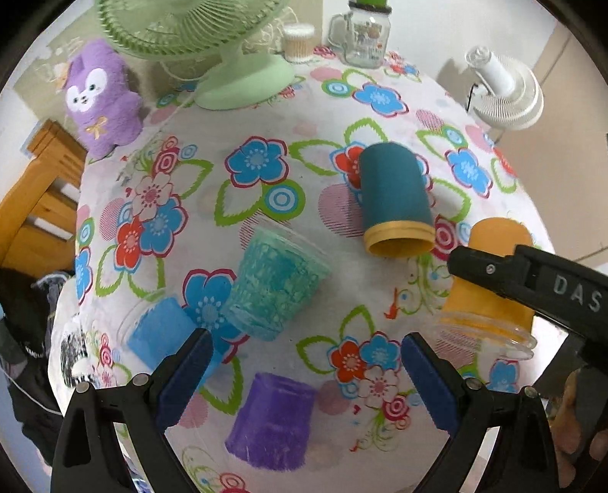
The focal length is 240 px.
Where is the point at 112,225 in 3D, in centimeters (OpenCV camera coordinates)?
(-26.8, -3.6, 25.0)

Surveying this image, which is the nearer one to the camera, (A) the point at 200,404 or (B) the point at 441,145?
(A) the point at 200,404

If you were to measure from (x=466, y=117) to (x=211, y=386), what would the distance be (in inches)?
21.62

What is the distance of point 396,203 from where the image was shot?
0.183 meters

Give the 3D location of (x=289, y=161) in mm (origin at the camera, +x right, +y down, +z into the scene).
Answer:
(-17, -101, 264)

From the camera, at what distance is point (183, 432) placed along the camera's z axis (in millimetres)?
169

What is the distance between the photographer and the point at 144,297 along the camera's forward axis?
0.218m

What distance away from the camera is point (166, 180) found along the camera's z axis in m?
0.266

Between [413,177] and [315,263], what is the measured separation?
0.128m

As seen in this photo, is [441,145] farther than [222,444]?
Yes

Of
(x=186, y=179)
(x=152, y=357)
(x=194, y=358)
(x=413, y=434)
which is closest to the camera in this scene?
(x=194, y=358)

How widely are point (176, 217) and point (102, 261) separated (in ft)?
0.444

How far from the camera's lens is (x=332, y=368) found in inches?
7.64

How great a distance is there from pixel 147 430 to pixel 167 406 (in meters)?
0.020

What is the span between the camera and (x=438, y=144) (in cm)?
27.5

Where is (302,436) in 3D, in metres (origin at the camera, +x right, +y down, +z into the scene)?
(-0.002, 0.141, 0.133)

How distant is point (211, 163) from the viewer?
270mm

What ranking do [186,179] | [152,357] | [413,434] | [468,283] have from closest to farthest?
[468,283], [152,357], [413,434], [186,179]

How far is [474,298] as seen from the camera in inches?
4.12

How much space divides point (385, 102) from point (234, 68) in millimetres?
244

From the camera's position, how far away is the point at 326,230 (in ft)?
0.774

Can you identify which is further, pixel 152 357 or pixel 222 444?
pixel 222 444

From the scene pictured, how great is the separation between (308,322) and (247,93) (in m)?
0.332
